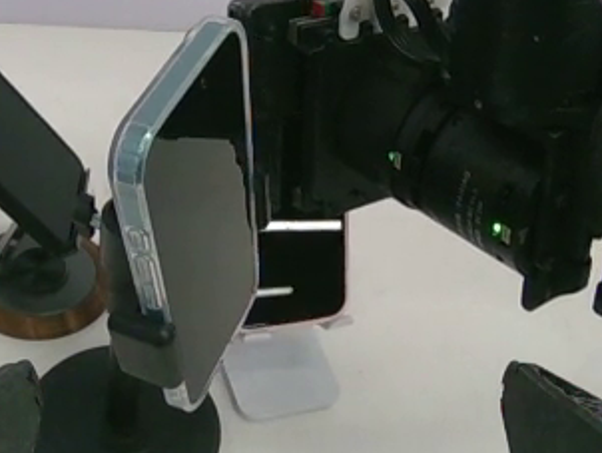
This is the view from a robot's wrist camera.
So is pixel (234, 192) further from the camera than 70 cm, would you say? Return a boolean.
False

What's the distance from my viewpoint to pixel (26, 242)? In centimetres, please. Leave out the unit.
49.1

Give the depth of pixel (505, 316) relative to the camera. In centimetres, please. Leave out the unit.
56.0

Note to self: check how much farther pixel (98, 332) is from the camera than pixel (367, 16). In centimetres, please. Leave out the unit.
16.9

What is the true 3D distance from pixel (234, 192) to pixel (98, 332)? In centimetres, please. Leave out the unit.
22.5

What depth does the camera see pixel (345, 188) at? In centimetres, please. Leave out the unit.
35.5

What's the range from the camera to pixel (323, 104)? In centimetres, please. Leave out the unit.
32.6

